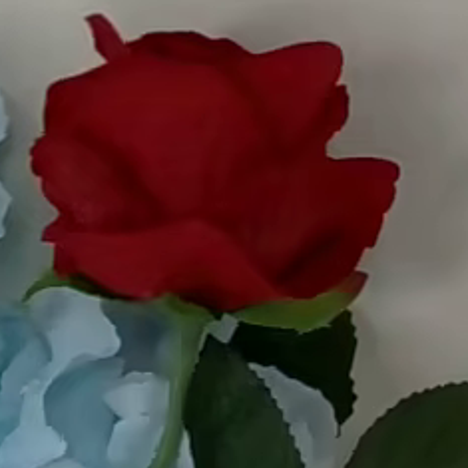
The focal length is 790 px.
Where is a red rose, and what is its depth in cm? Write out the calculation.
Location: (214, 172)
Opposite edges: (35, 148), (393, 190)
Size in the image = sqrt((393 - 35)**2 + (190 - 148)**2) = 360 px
Actual size ~ 7.9 cm
Distance from the camera = focal length * actual size / size in the image = 790 * 7.9 / 360 = 17.3 cm
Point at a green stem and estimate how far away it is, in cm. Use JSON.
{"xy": [190, 331], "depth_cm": 18.6}
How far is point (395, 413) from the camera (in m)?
0.19
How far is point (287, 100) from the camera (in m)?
0.16
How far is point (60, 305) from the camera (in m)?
0.20
